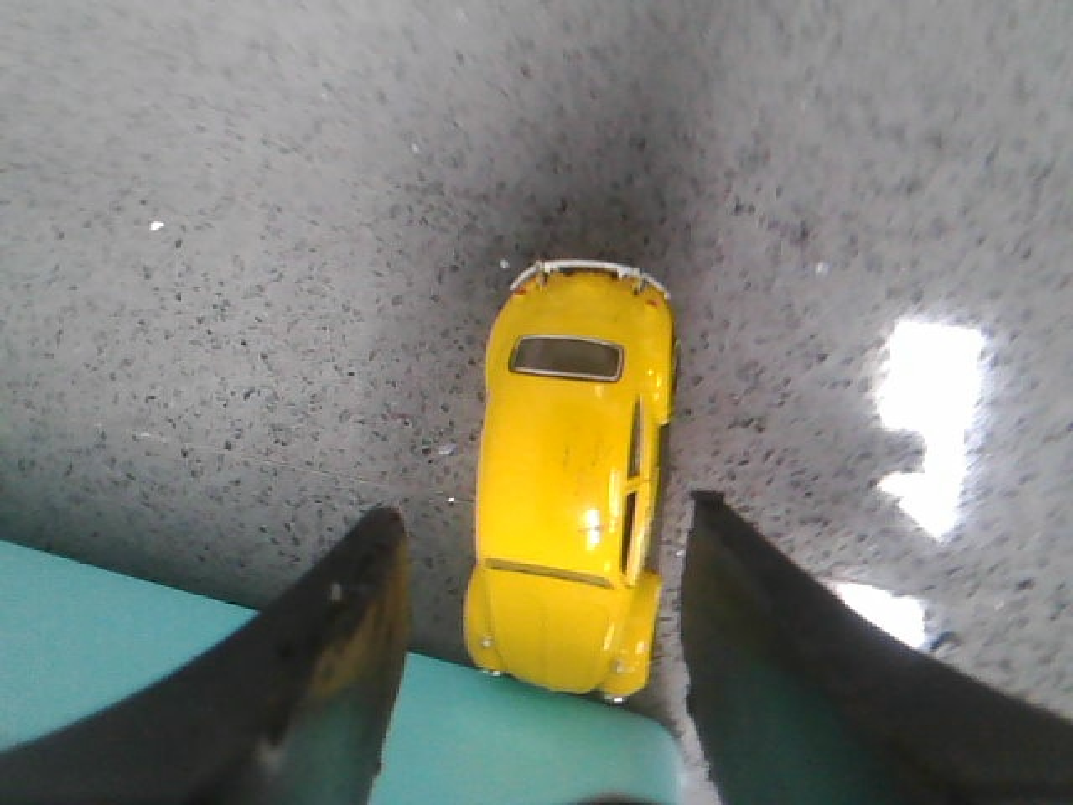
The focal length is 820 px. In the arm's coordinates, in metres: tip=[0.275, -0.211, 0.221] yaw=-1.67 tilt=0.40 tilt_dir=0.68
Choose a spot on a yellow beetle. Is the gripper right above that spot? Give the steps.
Yellow beetle: pixel (579, 369)
Where the gripper would land: (603, 514)
Gap right in the picture ≈ -0.007 m
Gap up in the picture ≈ 0.028 m
Picture right, in the arm's axes = (cos(yaw), sin(yaw)) = (cos(-1.67), sin(-1.67)) = (-0.099, -0.995)
Picture up, in the arm's axes = (-sin(yaw), cos(yaw)) = (0.995, -0.099)
Move = gap right * picture right + gap up * picture up = -0.007 * (-0.099, -0.995) + 0.028 * (0.995, -0.099) = (0.029, 0.004) m
Goal = tip + move = (0.275, -0.211) + (0.029, 0.004) = (0.304, -0.207) m
Distance to move = sqrt(0.029^2 + 0.004^2) = 0.029 m
Lined up (within 0.02 m)? 0.029 >= 0.02, so no
